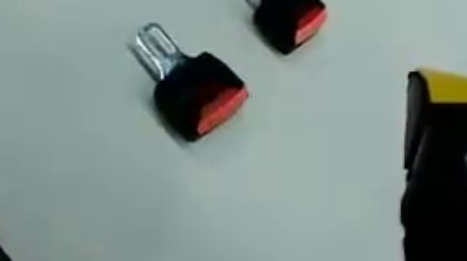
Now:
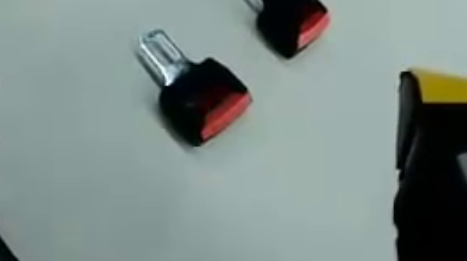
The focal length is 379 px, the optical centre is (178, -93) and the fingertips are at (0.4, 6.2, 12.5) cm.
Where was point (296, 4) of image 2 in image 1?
[293, 0]
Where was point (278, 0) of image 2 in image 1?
out of view
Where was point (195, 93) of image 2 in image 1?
[190, 87]
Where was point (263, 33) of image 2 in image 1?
[260, 28]
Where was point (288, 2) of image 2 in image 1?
out of view
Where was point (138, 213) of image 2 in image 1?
[134, 211]
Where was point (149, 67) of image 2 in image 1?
[144, 60]
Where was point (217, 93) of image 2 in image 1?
[213, 88]
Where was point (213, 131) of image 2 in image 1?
[209, 126]
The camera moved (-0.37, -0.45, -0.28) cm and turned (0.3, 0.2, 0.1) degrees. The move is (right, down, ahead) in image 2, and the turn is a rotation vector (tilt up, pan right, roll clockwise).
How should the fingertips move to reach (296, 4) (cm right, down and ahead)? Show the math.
Same point in image 1: (293, 0)
Lens distortion: small
Corrected for the turn = (293, 0) rotated by (-0.3, -0.2, -0.1) degrees = (292, 2)
Disparity in x = 292 − 296 = -4 px, too small to triangulate
Depth ≈ 28.5 cm
Right of the camera ≈ 9.4 cm
Down from the camera ≈ 7.7 cm
Offset = (right, down, depth) − fingertips = (9.4, 7.7, 28.5) − (0.4, 6.2, 12.5) = (9.0, 1.5, 16.0) cm
Between the fingers? no
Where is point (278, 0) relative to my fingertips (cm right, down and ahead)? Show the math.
Same point in image 1: out of view, so can't triangulate
Depth ≈ 29.3 cm
Right of the camera ≈ 8.1 cm
Down from the camera ≈ 7.6 cm
Offset = (right, down, depth) − fingertips = (8.1, 7.6, 29.3) − (0.4, 6.2, 12.5) = (7.7, 1.4, 16.8) cm
Between the fingers? no
